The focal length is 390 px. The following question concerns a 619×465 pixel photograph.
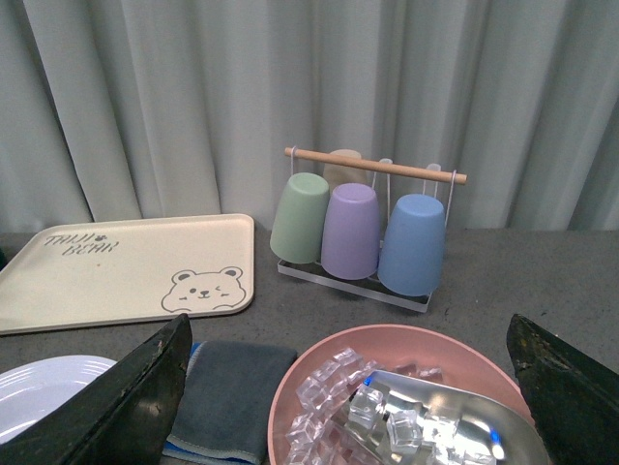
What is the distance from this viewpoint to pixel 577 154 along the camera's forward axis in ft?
2.099

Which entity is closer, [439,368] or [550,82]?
[439,368]

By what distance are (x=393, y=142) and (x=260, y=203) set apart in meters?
0.261

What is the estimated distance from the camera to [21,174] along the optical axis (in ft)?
2.112

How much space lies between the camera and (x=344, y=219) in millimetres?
460

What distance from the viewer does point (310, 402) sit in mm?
319

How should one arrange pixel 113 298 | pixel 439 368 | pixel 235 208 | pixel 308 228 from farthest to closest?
1. pixel 235 208
2. pixel 113 298
3. pixel 308 228
4. pixel 439 368

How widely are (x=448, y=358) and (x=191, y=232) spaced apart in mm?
498

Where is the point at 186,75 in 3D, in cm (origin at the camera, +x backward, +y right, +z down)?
(-58.0, -18.7, -24.5)

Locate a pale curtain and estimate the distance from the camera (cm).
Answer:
[291, 78], 58.2 cm

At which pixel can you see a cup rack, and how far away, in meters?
[389, 167], 0.500 meters

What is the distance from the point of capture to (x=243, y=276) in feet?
1.913

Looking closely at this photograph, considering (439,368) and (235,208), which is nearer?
(439,368)

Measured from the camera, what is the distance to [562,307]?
1.735 ft

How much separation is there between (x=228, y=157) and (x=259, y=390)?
414 mm

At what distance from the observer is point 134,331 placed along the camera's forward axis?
0.493 metres

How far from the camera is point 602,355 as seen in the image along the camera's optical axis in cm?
45.7

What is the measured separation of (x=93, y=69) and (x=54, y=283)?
0.324 m

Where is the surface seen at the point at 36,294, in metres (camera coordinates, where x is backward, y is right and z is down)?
(-0.554, -0.397, 0.082)
